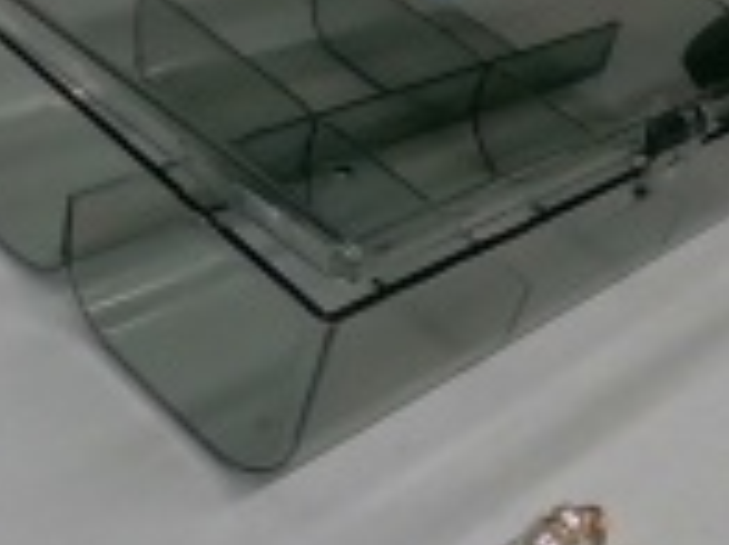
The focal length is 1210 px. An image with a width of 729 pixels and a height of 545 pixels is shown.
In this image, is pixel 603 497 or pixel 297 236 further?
pixel 603 497

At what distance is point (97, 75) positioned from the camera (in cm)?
20.7

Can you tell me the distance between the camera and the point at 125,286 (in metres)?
0.216

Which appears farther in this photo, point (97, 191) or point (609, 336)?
point (609, 336)

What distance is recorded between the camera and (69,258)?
0.736 feet

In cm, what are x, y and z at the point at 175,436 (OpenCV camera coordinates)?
(-3.3, 2.9, 21.6)

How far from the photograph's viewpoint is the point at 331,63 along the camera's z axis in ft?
1.071

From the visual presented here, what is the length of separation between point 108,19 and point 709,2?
153mm

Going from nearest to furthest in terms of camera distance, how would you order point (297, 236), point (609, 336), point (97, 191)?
point (297, 236), point (97, 191), point (609, 336)

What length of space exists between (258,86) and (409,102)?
0.127 ft

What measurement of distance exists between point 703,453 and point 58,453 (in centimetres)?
12.9

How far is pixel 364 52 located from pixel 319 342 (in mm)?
164

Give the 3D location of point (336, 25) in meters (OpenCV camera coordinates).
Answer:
(-0.007, -0.066, 0.328)

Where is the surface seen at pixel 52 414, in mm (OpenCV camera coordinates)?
(-54, 25, 213)

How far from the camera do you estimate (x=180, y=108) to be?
0.282 meters

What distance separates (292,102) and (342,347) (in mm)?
125

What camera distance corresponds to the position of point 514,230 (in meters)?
0.209

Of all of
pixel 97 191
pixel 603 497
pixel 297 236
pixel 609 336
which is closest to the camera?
pixel 297 236

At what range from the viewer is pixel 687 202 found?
0.277 metres

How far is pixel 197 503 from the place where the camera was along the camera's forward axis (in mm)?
205

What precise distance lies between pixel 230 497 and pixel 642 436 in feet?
0.293

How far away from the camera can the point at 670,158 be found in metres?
0.239

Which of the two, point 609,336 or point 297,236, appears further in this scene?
point 609,336
